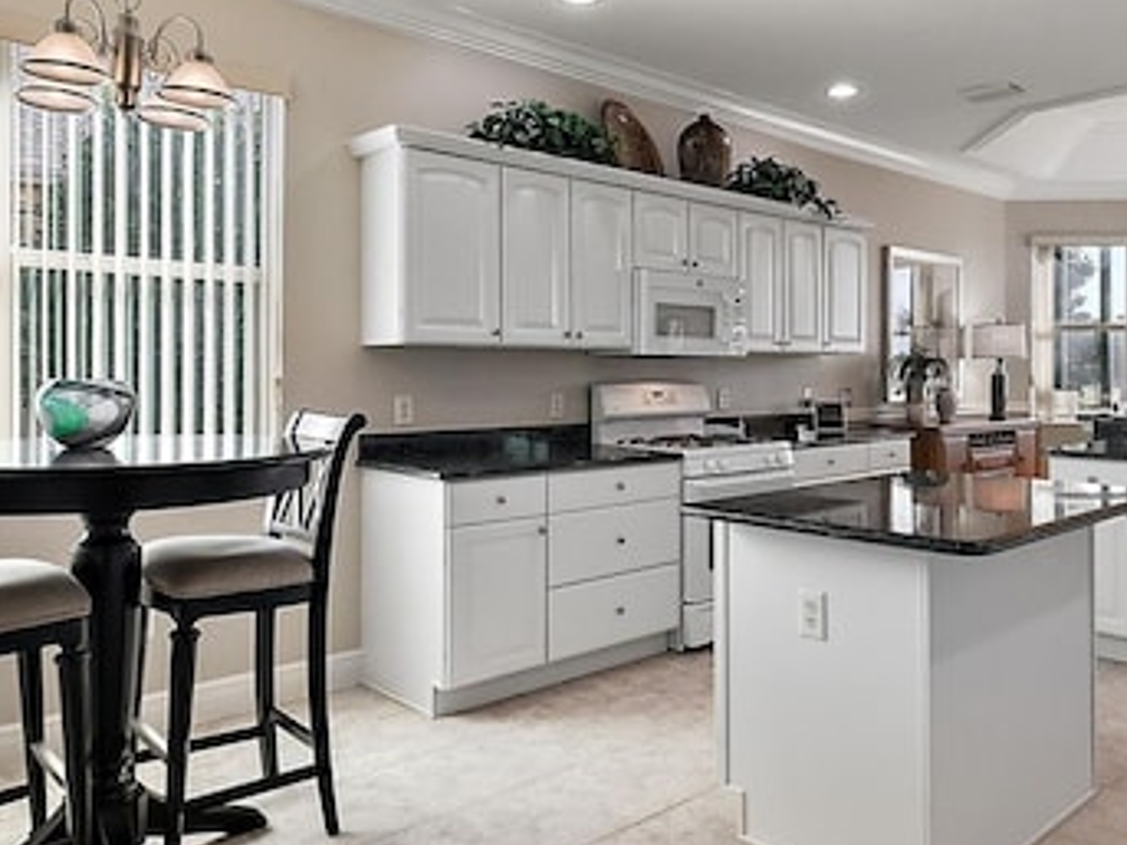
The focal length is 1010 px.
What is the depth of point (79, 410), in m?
2.40
